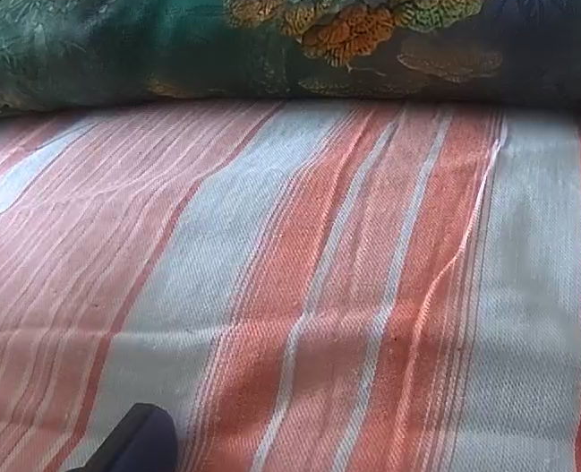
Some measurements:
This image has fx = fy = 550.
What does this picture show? It shows a slightly wrinkled cloth with coral, pink and pale stripes, with a dark green patterned fabric item lying along the top and a dark object poking in at the bottom.
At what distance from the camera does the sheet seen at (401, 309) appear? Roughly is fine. 13 cm
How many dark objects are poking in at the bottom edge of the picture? There is one dark object at the bottom edge.
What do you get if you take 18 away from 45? Taking 18 away from 45 leaves 27.
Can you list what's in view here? Striped cloth, dark green patterned fabric, dark object at the bottom edge
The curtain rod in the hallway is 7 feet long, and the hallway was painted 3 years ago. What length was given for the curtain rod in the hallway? The curtain rod is 7 feet long.
